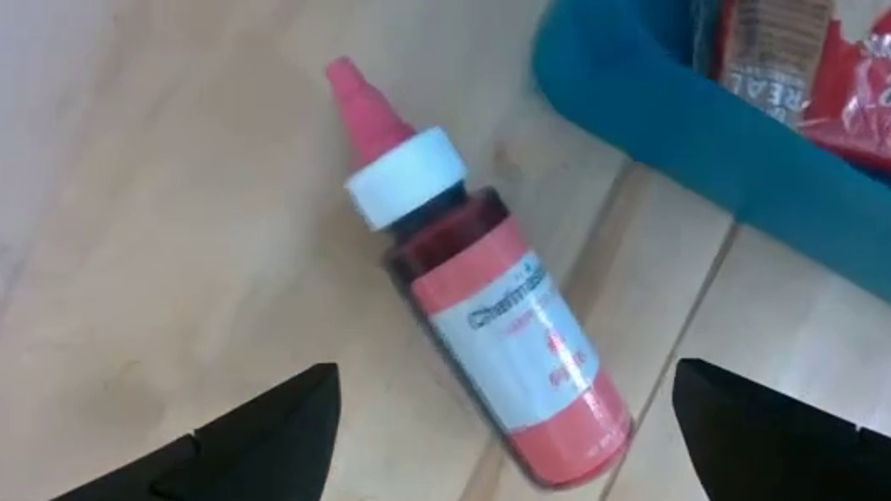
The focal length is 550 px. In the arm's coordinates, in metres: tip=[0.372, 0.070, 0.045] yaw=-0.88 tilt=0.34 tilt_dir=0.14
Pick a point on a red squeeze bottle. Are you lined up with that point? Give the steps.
Red squeeze bottle: pixel (490, 315)
Spot straight below the gripper: (498, 370)
Gap right in the image ≈ -0.003 m
Gap up in the image ≈ 0.013 m
Image right, in the arm's axes = (cos(yaw), sin(yaw)) = (cos(-0.88), sin(-0.88)) = (0.637, -0.771)
Image up, in the arm's axes = (-sin(yaw), cos(yaw)) = (0.771, 0.637)
Move = gap right * image right + gap up * image up = -0.003 * (0.637, -0.771) + 0.013 * (0.771, 0.637) = (0.008, 0.011) m
New position = tip + move = (0.372, 0.070) + (0.008, 0.011) = (0.380, 0.081) m
Distance to move = sqrt(0.008^2 + 0.011^2) = 0.014 m
Lined up (within 0.02 m)? 0.014 < 0.02, so yes
